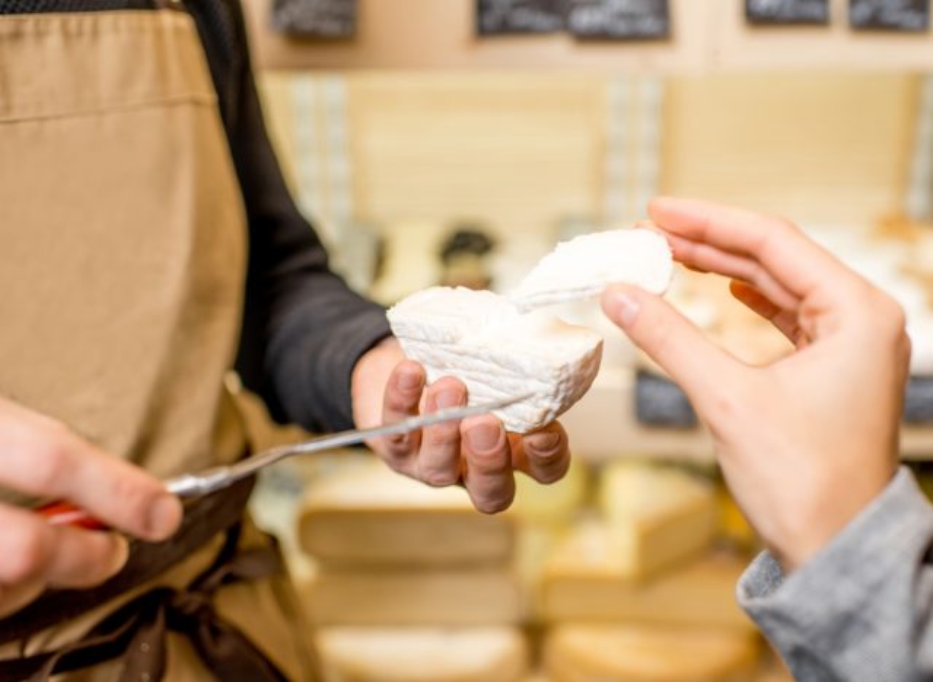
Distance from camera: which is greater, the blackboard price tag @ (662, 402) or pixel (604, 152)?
Pixel (604, 152).

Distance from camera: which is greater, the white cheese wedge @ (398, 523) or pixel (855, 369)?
The white cheese wedge @ (398, 523).

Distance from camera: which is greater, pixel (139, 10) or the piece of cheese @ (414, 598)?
The piece of cheese @ (414, 598).

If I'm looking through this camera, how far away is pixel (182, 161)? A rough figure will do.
Roughly 105 centimetres.

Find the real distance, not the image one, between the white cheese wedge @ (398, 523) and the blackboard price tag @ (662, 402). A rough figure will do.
Roughly 37 centimetres.

